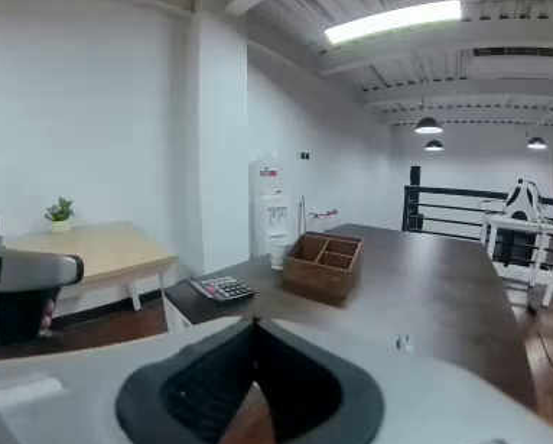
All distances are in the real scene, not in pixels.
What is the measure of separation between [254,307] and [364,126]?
418.5 centimetres

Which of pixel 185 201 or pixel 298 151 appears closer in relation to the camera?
pixel 185 201

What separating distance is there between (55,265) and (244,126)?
176.5cm

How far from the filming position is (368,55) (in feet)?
6.90

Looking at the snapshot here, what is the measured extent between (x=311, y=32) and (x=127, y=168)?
8.064ft

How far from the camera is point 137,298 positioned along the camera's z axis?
1.36 metres

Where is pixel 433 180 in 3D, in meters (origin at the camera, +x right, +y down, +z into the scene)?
(3.496, -0.886, 4.309)

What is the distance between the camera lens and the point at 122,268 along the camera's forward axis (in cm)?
59.5

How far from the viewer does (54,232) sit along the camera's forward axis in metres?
0.86

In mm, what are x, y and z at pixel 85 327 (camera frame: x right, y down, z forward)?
(-1253, 732, 1067)

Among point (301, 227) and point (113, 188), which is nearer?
point (113, 188)

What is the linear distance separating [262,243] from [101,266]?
5.170ft

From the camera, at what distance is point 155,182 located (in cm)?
139.3

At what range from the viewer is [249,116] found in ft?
6.39

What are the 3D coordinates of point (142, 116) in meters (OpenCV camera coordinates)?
(-0.911, -0.728, 1.234)

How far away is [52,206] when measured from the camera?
0.90 meters

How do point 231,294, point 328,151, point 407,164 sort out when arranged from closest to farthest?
point 231,294
point 328,151
point 407,164

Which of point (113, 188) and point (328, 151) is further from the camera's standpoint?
point (328, 151)

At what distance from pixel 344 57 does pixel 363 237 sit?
249.9 centimetres

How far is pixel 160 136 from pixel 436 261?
171.7 centimetres

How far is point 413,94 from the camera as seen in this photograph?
308.0 cm

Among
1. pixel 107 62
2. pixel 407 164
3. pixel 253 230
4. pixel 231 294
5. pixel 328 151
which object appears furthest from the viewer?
pixel 407 164

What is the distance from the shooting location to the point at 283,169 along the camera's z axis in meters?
2.21
